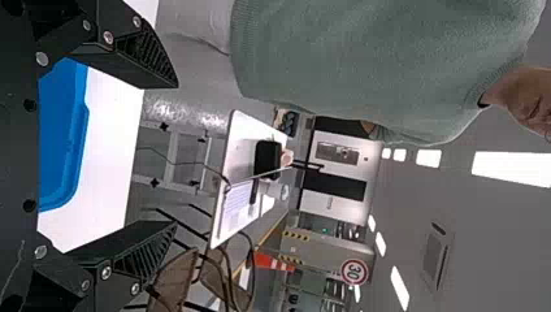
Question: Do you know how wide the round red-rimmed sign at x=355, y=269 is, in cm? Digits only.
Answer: 44.7

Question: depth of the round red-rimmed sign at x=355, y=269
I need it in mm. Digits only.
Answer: 4636

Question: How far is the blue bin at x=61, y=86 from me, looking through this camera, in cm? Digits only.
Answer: 31.8

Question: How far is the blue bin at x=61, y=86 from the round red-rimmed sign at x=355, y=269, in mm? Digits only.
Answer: 5001

